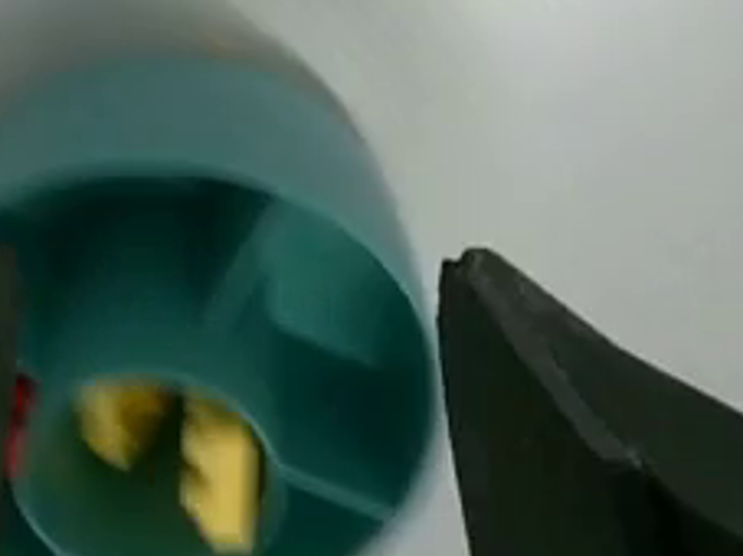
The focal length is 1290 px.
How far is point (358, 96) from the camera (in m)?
0.394
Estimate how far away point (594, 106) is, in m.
0.396
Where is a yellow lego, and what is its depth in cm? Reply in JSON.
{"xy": [220, 456], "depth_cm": 29.7}
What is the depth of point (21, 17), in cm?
38.1
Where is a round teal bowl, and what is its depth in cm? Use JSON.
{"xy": [194, 210], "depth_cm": 36.7}
